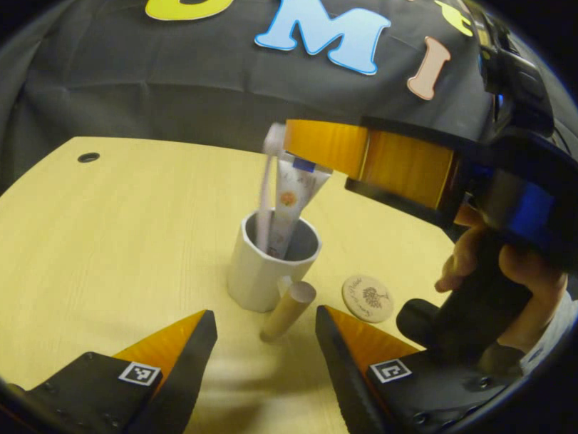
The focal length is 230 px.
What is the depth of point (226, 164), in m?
0.538
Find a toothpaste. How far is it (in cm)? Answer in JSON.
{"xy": [301, 174], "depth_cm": 17.0}
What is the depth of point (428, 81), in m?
0.456
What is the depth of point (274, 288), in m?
0.213
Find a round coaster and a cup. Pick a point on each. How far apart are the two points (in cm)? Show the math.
Round coaster: pixel (365, 293), depth ≈ 30.8 cm
Cup: pixel (256, 270), depth ≈ 20.2 cm
Offset in the image plane ≈ 17.7 cm
Depth offset = 30.8 − 20.2 = 10.6 cm
Distance = √(offset in the image plane² + depth offset²) = √(17.7² + 10.6²) = 20.6 cm
